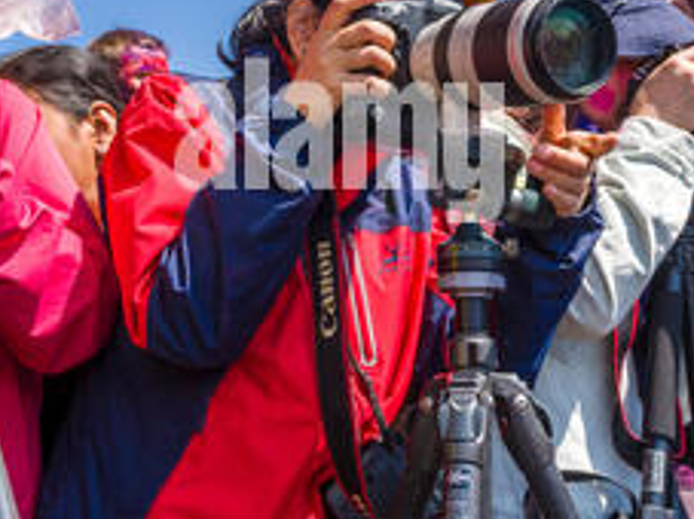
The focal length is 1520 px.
- less depth (point (x=188, y=120) vs point (x=646, y=151)): point (x=188, y=120)
- measured distance the black dslr camera near (x=502, y=47) to point (x=368, y=50): 15 centimetres
- the black dslr camera near (x=502, y=47) distance from viewpoint: 166 centimetres
- estimated 3D distance, point (x=380, y=25) to point (x=646, y=151): 55 centimetres
- point (x=380, y=25) z-depth: 171 centimetres
